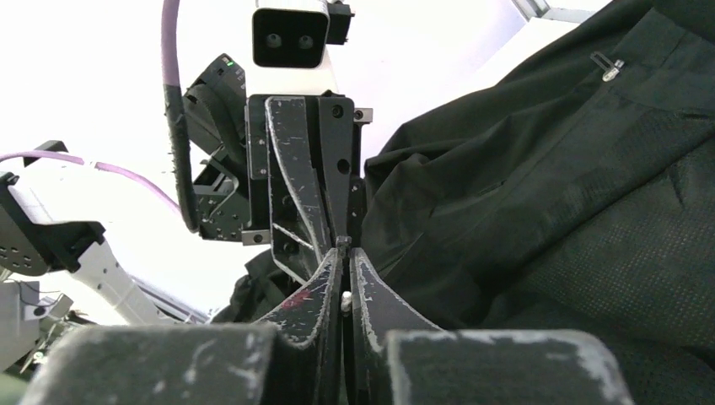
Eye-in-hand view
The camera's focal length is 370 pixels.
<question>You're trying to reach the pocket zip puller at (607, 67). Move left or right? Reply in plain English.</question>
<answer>Relative to my fingers, the pocket zip puller at (607, 67) is on my right.</answer>
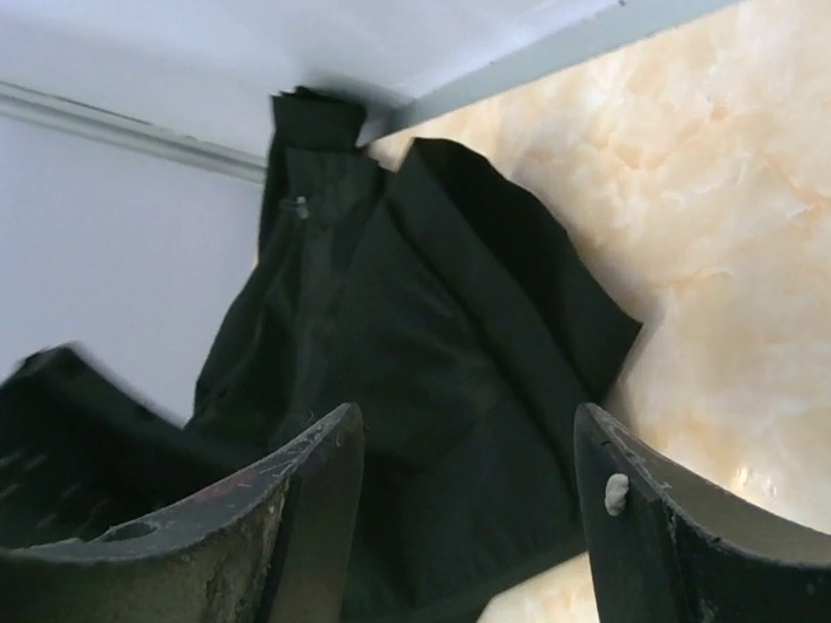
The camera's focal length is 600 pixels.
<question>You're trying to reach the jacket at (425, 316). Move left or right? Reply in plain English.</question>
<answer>Relative to my fingers, the jacket at (425, 316) is on my left.</answer>
